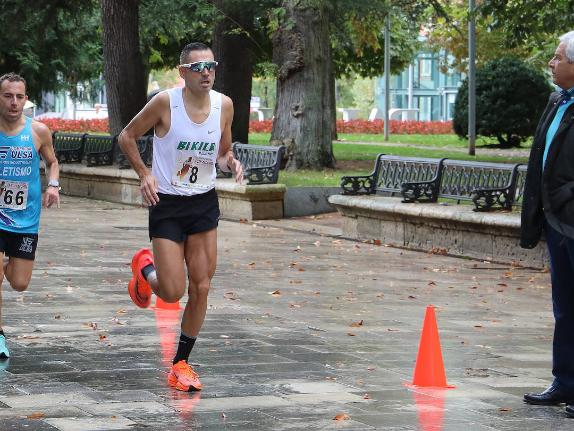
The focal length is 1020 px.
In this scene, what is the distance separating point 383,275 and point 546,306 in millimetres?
2028

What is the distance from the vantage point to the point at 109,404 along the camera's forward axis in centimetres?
496

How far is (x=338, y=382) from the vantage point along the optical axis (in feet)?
18.4

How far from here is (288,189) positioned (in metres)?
16.2

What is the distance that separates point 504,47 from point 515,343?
13534 millimetres

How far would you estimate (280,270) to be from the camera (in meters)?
10.6

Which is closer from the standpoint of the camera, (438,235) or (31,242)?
(31,242)

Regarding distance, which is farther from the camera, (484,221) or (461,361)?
(484,221)

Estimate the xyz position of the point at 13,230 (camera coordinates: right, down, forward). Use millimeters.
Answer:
(-1671, 89, 6238)

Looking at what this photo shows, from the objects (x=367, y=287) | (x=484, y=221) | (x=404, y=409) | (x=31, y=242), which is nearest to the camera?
(x=404, y=409)

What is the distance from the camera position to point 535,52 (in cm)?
3909

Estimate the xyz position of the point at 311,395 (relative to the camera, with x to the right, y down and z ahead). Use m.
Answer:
(0.12, 0.93, 5.25)

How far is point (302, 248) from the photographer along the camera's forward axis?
12548mm

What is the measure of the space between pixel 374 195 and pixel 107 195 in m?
6.84

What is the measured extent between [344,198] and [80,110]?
59983mm

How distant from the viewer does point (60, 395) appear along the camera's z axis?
202 inches

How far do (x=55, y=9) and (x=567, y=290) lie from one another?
1954cm

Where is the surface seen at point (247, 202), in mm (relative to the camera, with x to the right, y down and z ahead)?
(-605, -202, 15791)

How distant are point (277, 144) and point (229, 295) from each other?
9.63m

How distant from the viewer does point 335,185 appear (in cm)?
1664

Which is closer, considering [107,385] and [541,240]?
[107,385]

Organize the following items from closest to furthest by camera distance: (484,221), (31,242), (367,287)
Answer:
1. (31,242)
2. (367,287)
3. (484,221)

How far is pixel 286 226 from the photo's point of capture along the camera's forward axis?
15.0 metres
